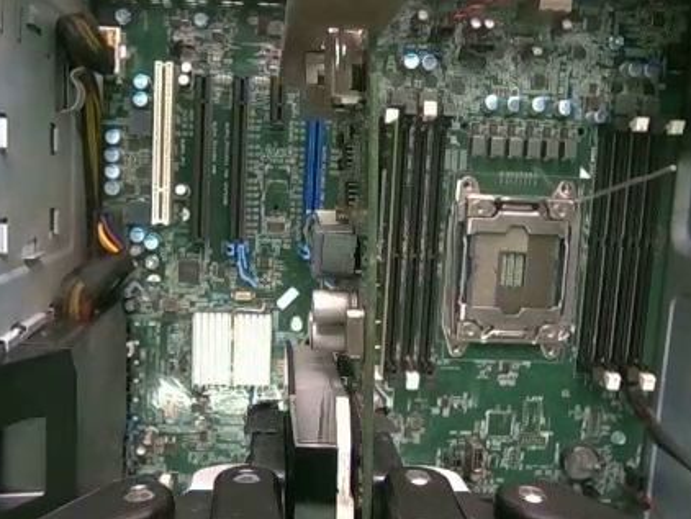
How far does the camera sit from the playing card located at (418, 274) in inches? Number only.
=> Playing card not visible
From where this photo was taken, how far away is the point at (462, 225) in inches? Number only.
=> 14.5
